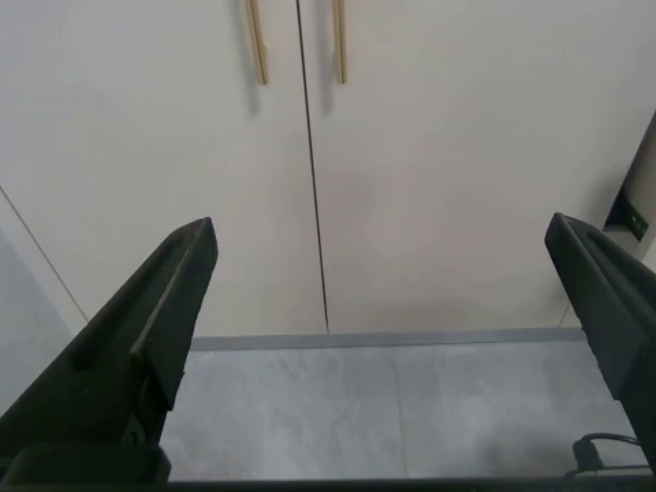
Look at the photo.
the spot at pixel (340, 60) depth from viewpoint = 44.9cm
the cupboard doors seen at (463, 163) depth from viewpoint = 54.5cm
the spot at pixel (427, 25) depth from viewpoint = 44.2cm
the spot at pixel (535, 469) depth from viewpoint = 68.3cm
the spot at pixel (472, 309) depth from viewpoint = 72.5cm
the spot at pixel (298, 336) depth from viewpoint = 84.2cm
